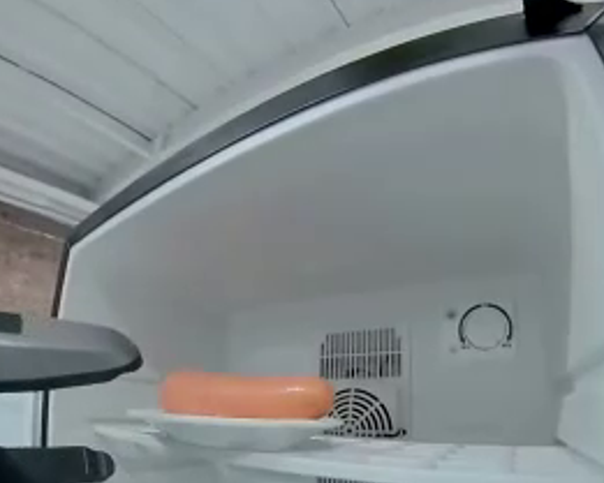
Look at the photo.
Prompt: Point (475,88) is how far from the camera? (Unit: centimetres) Roughly is fine. Just the number.
Response: 13

Prompt: Depth of point (188,109) from the viewer? (Unit: centimetres) Roughly is fine. Just the number.
Response: 227

Prompt: Relative to the camera, is point (489,93) nearer than point (290,181)? Answer yes or no.
Response: Yes

Prompt: Looking at this photo, is point (100,246) farther from the camera than point (466,121)? Answer yes or no.
Response: Yes

Prompt: Can you tell how far point (137,255) is from the camera? (Unit: centimetres) Roughly is fine. Just the number.
Response: 28

